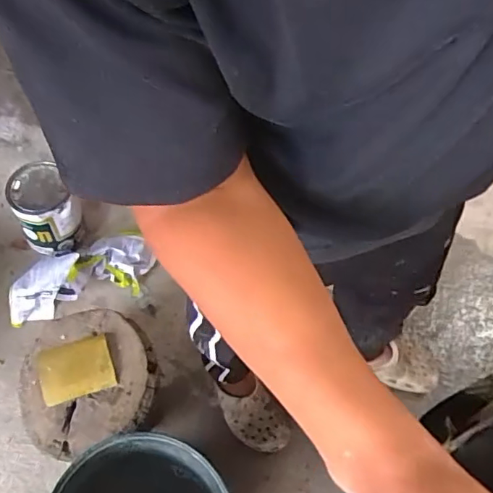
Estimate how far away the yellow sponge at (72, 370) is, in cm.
101.8
